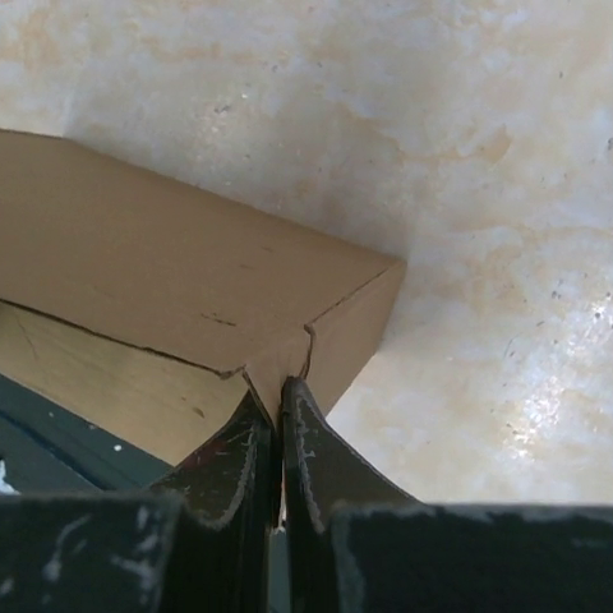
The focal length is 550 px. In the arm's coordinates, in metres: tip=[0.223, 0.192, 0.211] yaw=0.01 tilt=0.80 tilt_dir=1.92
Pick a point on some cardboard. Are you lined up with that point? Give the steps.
Cardboard: at (146, 299)
Spot straight below the gripper: (333, 348)
Gap right in the picture ~ -0.041 m
Gap up in the picture ~ 0.022 m
Picture right, in the arm's axes = (cos(yaw), sin(yaw)) = (cos(0.01), sin(0.01)) = (1.000, 0.010)
Picture up, in the arm's axes = (-sin(yaw), cos(yaw)) = (-0.010, 1.000)
Move = gap right * picture right + gap up * picture up = -0.041 * (1.000, 0.010) + 0.022 * (-0.010, 1.000) = (-0.041, 0.022) m
New position = tip + move = (0.223, 0.192) + (-0.041, 0.022) = (0.182, 0.214) m
Length of the move = sqrt((-0.041)**2 + 0.022**2) = 0.047 m
Lined up (within 0.02 m)? 0.047 >= 0.02, so no
